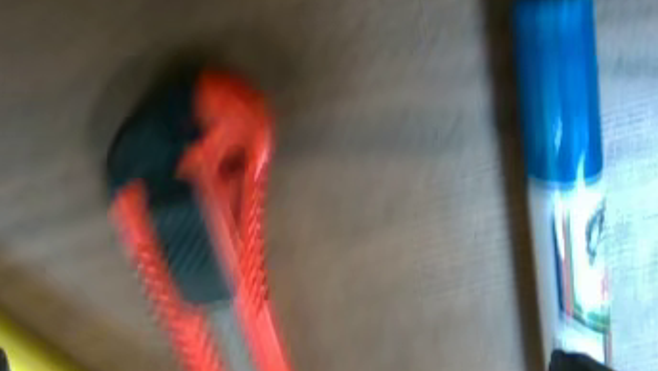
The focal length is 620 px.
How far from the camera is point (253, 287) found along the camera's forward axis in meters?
0.141

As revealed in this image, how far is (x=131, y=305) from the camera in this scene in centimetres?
15.4

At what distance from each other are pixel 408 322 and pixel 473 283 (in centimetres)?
1.9

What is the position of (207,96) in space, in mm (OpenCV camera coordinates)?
(-24, -18, 121)

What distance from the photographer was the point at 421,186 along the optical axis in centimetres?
14.3

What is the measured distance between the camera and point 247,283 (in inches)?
5.52

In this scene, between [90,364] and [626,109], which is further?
[90,364]

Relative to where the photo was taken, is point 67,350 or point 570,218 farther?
point 67,350

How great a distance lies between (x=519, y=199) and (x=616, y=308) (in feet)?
0.137

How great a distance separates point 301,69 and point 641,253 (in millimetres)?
93

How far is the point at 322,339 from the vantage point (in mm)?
162

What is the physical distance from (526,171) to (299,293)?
0.061 meters

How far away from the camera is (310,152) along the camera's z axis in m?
0.138

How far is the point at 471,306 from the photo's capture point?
0.520 feet

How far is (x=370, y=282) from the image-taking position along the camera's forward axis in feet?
0.506

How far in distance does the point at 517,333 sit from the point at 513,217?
34mm

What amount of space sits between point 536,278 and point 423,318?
0.029 m

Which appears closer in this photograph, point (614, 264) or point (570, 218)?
point (570, 218)

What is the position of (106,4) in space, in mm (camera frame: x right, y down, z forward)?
(-45, -37, 122)

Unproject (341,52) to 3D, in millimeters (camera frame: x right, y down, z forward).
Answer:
(2, -28, 128)

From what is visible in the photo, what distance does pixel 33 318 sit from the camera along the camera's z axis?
0.155 metres
